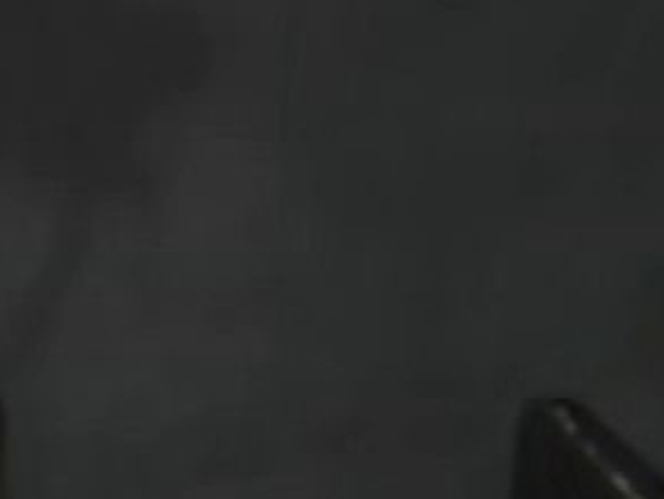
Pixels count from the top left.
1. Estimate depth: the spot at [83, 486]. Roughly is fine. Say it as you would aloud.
Two hundred seventy millimetres
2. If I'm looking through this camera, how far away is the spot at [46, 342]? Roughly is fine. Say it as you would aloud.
Two hundred sixty-five millimetres
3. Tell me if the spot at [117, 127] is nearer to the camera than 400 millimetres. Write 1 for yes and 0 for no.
1
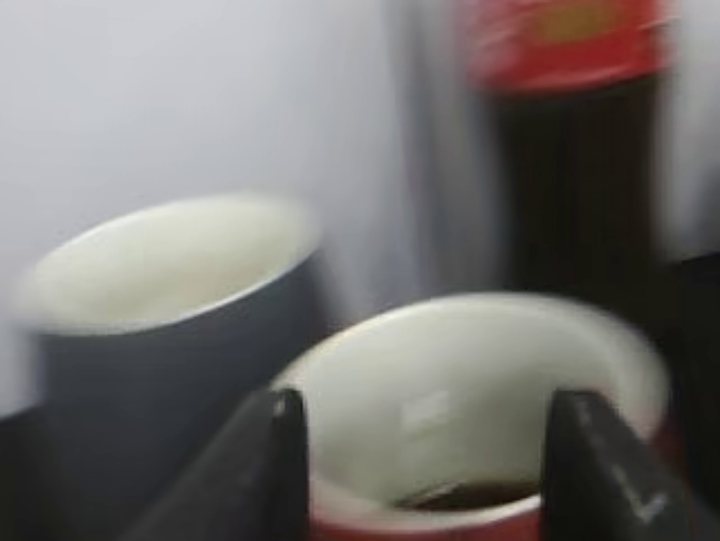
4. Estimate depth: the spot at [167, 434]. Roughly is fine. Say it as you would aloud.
Two hundred eighty-one millimetres
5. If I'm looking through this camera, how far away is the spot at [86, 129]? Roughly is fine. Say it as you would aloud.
Three hundred eighty-one millimetres
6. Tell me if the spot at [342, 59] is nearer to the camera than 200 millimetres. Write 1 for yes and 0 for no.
0
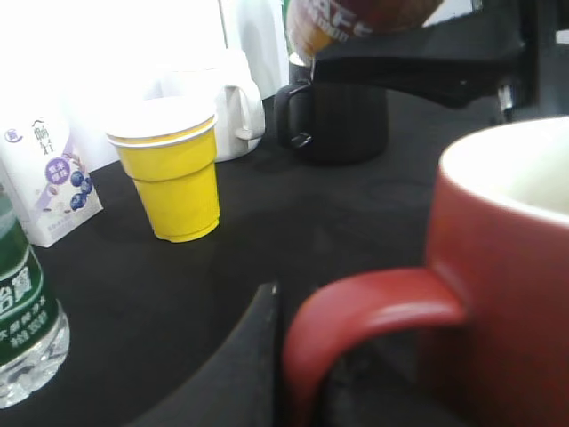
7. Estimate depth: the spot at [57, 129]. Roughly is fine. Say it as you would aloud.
Three hundred eleven millimetres
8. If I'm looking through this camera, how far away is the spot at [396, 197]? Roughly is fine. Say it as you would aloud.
Three hundred twenty-four millimetres
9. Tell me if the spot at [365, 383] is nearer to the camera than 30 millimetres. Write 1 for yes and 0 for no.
0
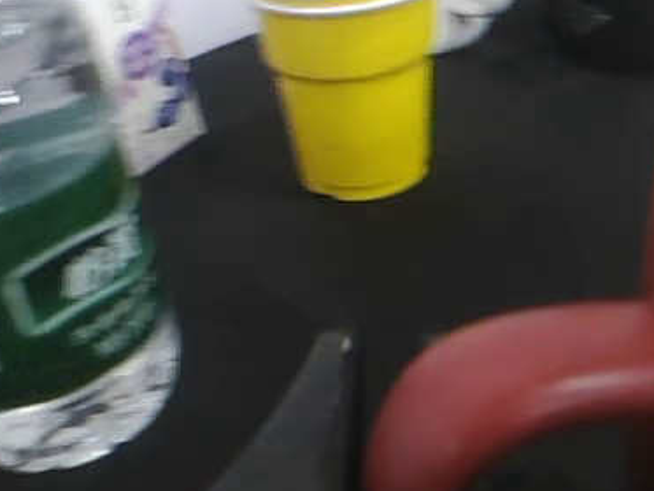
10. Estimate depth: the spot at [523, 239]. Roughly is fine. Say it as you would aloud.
Two hundred seventy-nine millimetres
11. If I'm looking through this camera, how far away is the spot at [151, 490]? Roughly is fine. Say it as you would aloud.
Two hundred sixteen millimetres
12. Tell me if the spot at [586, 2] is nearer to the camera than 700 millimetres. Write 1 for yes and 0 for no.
1
